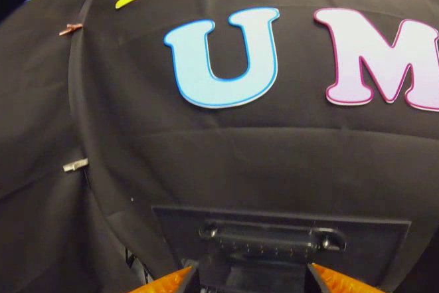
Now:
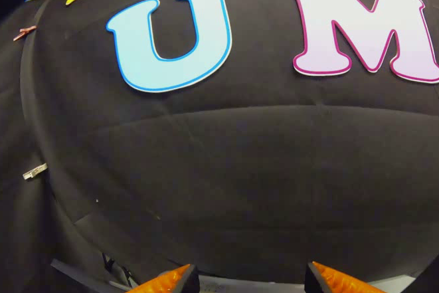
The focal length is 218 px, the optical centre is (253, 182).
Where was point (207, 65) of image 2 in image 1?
[256, 88]
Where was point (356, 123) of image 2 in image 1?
[375, 146]
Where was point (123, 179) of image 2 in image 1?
[164, 181]
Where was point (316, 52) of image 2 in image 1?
[345, 84]
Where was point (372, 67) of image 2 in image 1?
[389, 98]
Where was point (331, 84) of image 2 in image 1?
[355, 112]
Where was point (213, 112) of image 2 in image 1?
[257, 129]
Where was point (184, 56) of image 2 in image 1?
[237, 78]
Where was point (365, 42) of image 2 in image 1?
[385, 75]
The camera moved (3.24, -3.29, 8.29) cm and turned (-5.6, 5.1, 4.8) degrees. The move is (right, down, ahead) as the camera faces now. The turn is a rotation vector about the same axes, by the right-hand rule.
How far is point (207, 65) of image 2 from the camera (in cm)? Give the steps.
Match in image 1: (256, 88)
Lens distortion: too large to triangulate
Depth ≈ 37.7 cm
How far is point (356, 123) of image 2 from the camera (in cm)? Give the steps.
Match in image 1: (375, 146)
Lens distortion: too large to triangulate
Depth ≈ 40.3 cm
